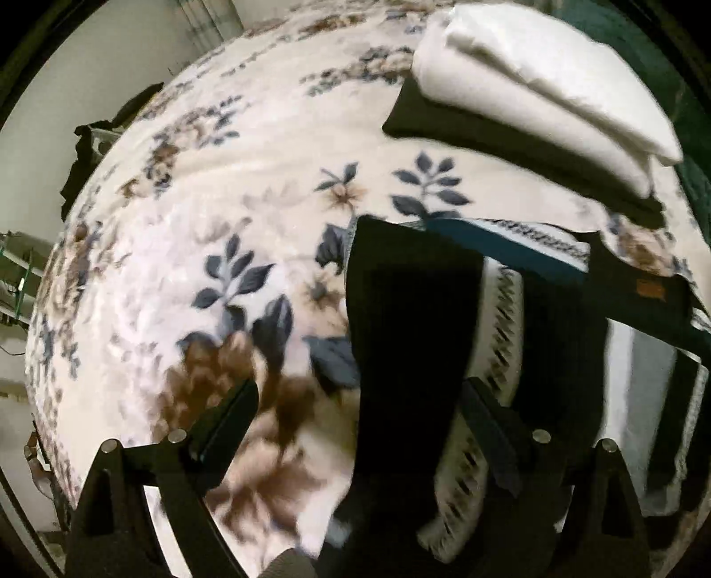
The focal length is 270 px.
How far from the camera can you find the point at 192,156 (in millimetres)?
243

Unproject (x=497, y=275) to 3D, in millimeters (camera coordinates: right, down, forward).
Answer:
(80, -15, 142)

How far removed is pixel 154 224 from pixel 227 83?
11.56 inches

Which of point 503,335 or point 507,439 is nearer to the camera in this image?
point 507,439

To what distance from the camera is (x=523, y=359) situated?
12.3 cm

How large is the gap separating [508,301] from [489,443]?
0.277 ft

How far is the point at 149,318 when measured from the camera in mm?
179

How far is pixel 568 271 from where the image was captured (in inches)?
5.51

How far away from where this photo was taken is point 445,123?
0.202 metres

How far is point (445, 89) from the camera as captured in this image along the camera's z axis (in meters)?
0.182

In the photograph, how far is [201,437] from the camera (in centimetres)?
6.7

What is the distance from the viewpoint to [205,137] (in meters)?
0.252

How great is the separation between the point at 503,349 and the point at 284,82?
391 mm

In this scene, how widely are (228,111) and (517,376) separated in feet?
1.356

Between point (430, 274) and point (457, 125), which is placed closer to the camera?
point (430, 274)

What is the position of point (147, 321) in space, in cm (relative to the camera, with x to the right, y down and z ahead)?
(-17.7, 1.7, 17.8)

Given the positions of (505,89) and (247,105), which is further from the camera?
(247,105)
